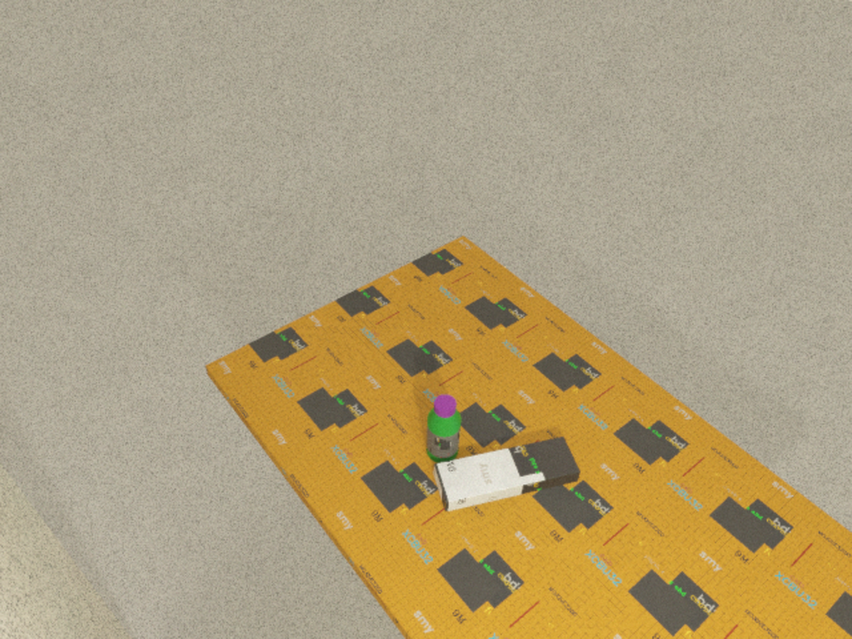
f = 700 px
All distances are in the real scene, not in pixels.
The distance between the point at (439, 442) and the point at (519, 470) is 0.118 meters.
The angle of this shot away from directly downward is 45°.
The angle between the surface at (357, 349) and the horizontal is 0°.
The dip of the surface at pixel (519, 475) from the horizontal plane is 0°.
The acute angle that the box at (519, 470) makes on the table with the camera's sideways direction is 15°.
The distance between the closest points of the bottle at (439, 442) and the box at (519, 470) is 0.013 meters.
